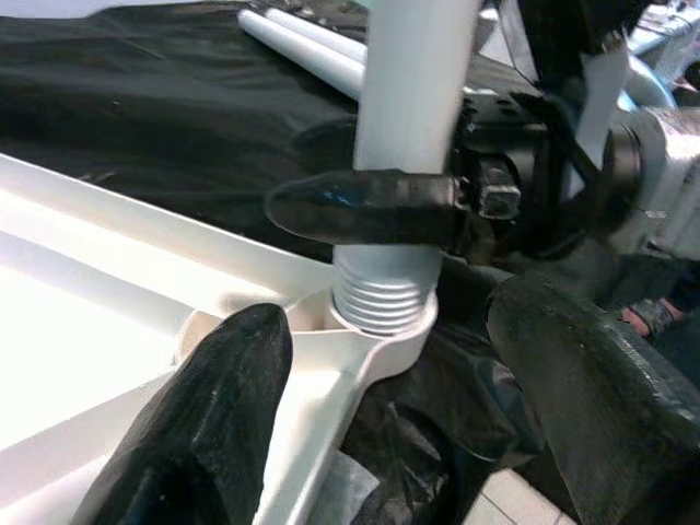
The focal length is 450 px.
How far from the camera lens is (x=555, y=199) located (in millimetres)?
153

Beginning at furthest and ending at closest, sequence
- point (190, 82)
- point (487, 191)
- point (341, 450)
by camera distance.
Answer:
1. point (190, 82)
2. point (341, 450)
3. point (487, 191)

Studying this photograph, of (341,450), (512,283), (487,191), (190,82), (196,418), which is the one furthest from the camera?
(190,82)

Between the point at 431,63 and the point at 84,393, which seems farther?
the point at 84,393

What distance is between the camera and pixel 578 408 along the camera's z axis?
0.072m

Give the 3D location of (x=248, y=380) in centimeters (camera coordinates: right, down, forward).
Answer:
(-1.7, 1.9, 7.2)

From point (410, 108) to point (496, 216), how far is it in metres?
0.043

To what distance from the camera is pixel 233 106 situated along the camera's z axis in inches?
14.80

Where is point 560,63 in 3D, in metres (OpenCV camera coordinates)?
(0.064, -0.061, 0.136)

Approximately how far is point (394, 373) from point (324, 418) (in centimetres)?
4.4

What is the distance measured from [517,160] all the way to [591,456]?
0.099m

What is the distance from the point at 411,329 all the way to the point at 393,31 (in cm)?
11.7

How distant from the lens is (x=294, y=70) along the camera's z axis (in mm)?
452

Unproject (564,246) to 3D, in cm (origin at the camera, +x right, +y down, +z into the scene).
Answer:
(7.8, -0.6, 16.4)

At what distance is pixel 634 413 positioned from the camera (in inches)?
2.39

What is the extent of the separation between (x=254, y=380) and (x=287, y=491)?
10.6cm

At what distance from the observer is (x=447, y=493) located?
0.590ft

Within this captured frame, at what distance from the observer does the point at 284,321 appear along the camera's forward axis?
0.098 meters

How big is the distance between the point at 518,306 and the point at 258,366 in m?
0.053

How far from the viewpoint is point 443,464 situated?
0.610 ft

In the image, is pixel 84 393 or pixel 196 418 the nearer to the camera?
pixel 196 418

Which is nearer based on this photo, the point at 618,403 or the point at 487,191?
the point at 618,403

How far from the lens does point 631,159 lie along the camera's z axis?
157 millimetres
